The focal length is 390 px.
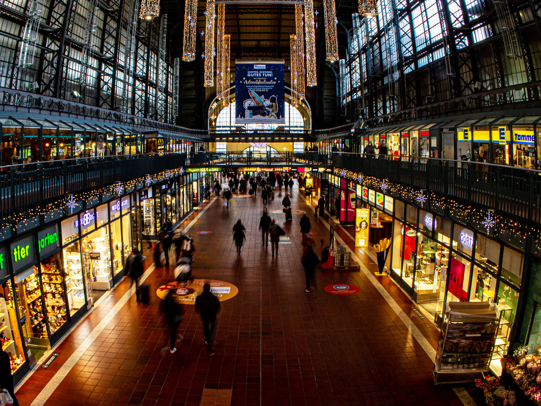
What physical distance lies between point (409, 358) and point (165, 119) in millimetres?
42840

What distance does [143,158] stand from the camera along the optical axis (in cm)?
1700

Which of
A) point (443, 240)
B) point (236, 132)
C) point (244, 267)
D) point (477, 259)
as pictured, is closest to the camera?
point (477, 259)

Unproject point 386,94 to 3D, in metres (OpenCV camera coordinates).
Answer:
(9.76, -9.14, 33.24)

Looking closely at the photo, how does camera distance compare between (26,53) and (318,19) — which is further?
(318,19)

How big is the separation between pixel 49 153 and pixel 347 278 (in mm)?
13574

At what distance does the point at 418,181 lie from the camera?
1153 centimetres

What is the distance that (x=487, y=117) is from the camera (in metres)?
15.4

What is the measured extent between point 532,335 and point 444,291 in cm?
419

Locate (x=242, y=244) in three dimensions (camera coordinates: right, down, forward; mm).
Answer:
(-1264, 1852, 17205)

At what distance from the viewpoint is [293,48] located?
35.2m

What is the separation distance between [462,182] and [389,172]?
17.6ft

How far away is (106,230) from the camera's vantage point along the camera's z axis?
13690mm

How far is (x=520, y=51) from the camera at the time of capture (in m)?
15.8

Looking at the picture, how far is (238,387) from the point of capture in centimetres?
761

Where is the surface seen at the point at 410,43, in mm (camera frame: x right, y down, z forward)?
(9730, -11132, 27594)

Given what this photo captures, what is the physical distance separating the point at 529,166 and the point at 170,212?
18171mm

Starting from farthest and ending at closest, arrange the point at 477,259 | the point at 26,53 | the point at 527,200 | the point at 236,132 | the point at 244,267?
the point at 236,132 > the point at 26,53 > the point at 244,267 > the point at 477,259 > the point at 527,200

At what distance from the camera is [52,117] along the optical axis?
19.3 meters

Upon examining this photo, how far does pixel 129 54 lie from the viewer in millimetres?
32824

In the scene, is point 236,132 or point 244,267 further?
point 236,132

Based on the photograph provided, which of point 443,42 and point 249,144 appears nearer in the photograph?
point 443,42

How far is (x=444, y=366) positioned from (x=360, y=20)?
3443 cm
